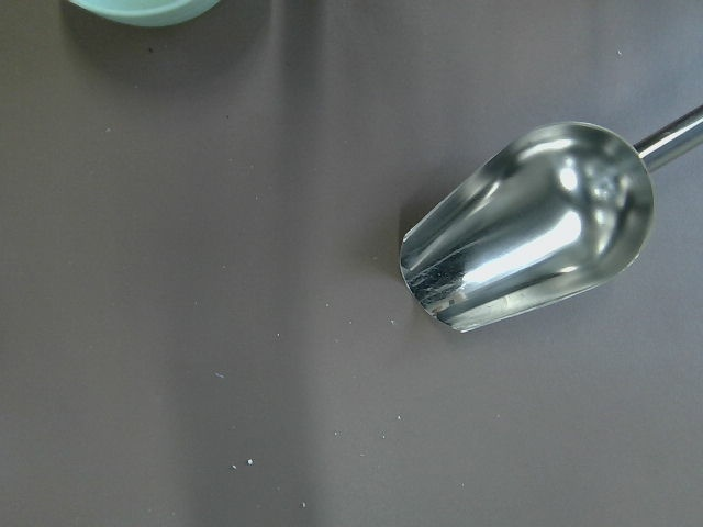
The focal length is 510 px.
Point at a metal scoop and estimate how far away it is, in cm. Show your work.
Position in the image: (527, 225)
Endpoints: (529, 131), (590, 289)
Size in pixels = sqrt((590 - 529)^2 + (289 - 131)^2) = 169 px
Physical size ≈ 9.8 cm
Depth = focal length * physical size / size in pixels = 510 * 9.8 / 169 = 29.6 cm
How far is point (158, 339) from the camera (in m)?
0.332
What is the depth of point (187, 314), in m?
0.331
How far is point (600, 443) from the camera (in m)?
0.331
